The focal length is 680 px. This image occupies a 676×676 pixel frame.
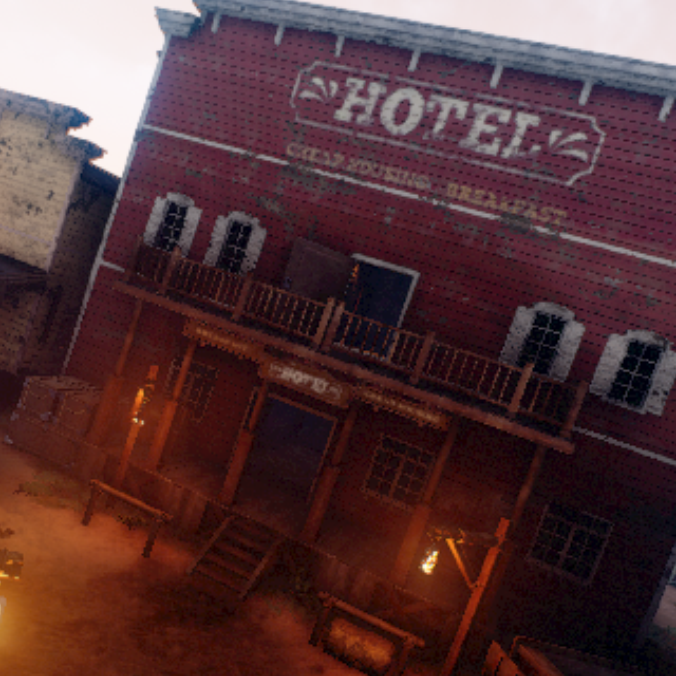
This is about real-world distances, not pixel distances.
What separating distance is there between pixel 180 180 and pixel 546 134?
930 cm

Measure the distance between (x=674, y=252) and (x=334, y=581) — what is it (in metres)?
10.1

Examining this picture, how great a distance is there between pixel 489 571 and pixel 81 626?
6432mm

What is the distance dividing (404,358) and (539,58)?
24.4ft

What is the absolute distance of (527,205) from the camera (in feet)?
53.3

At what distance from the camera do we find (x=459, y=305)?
1643 centimetres

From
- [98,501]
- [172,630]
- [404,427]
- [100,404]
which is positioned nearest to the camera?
[172,630]

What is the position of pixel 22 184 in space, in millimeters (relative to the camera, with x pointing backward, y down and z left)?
(-19616, -4583, 9529)

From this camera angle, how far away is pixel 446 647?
13170 millimetres

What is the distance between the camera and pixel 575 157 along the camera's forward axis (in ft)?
52.7

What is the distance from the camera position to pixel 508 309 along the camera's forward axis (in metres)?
16.2

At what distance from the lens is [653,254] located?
51.0 ft

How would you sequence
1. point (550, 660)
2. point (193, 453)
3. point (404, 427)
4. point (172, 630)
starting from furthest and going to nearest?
point (193, 453), point (404, 427), point (550, 660), point (172, 630)

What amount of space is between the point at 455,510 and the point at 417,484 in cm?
106

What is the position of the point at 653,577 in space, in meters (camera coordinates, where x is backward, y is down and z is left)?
(-15.04, 5.17, -6.67)

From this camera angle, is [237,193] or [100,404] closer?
[100,404]

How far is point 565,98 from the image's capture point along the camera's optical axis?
16.2 metres

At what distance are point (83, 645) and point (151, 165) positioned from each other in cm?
1339

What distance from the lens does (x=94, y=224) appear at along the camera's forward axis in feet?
67.5

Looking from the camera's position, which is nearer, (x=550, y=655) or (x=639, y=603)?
(x=550, y=655)

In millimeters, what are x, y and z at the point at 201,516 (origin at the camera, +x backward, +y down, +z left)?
(-14490, 3946, 3048)

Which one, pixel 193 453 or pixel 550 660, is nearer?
pixel 550 660

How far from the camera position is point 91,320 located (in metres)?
18.8
